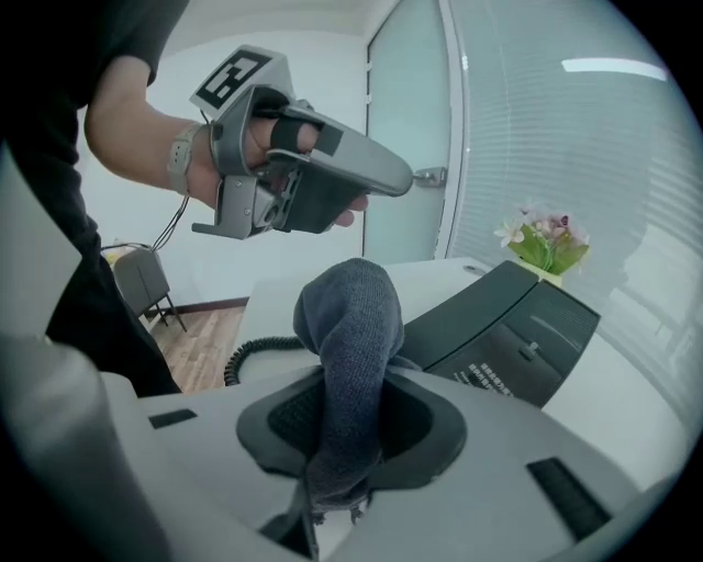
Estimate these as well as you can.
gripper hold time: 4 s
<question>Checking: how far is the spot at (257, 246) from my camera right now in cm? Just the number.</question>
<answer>129.4</answer>
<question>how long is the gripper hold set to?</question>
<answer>4 seconds</answer>
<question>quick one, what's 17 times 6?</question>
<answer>17 times 6 is 102.</answer>
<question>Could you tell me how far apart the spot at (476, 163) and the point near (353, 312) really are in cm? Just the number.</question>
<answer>64.3</answer>
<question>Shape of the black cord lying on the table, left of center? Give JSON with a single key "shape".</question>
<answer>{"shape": "coiled"}</answer>
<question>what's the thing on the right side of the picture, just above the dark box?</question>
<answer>a bunch of flowers</answer>
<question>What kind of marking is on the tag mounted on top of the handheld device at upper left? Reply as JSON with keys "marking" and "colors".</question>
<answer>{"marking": "square fiducial-style pattern", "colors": ["black", "white"]}</answer>
